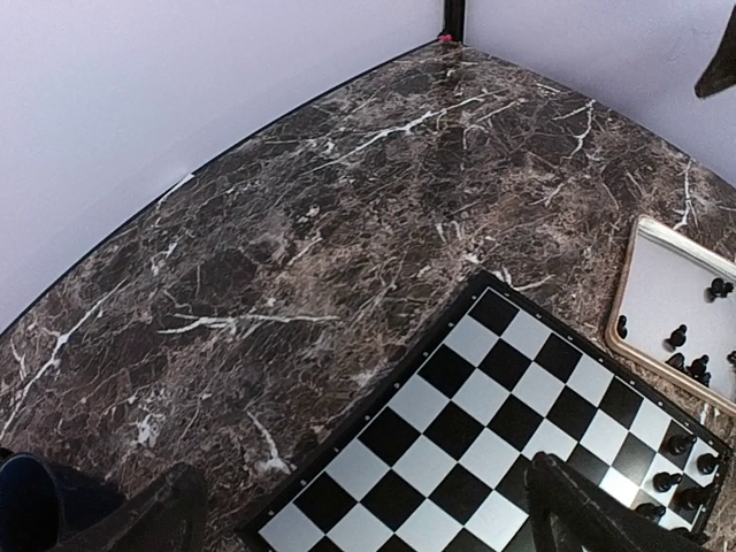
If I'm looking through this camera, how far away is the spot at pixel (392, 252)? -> approx. 36.0cm
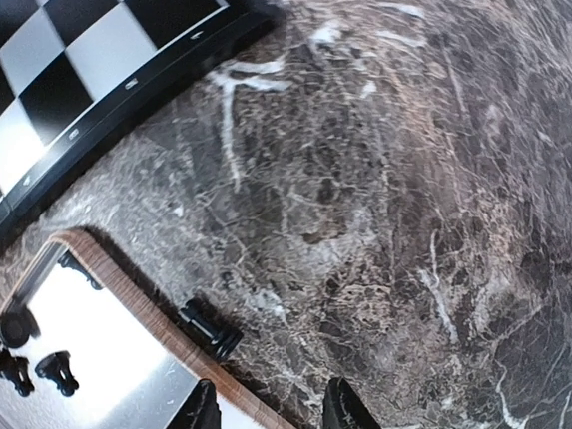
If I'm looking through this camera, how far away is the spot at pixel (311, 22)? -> approx. 13.4cm
